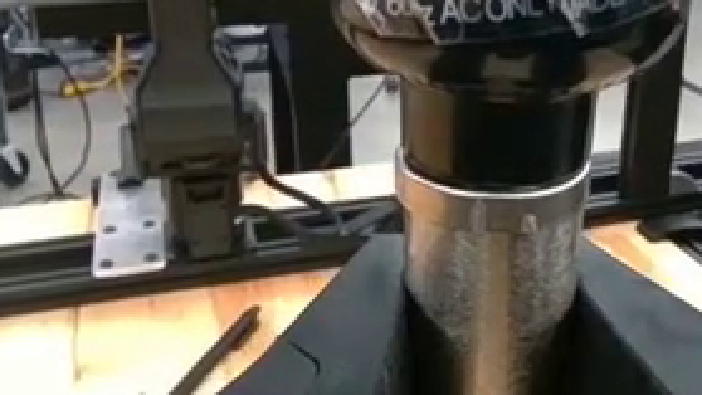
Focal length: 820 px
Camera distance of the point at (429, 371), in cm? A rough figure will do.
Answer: 9 centimetres, roughly.
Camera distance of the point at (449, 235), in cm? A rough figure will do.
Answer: 8 centimetres, roughly.
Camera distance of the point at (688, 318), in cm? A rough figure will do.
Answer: 8 centimetres, roughly.
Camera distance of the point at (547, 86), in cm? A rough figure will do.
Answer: 7 centimetres, roughly.
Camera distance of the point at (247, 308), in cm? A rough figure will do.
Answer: 52 centimetres, roughly.
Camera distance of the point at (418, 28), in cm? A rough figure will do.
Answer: 7 centimetres, roughly.
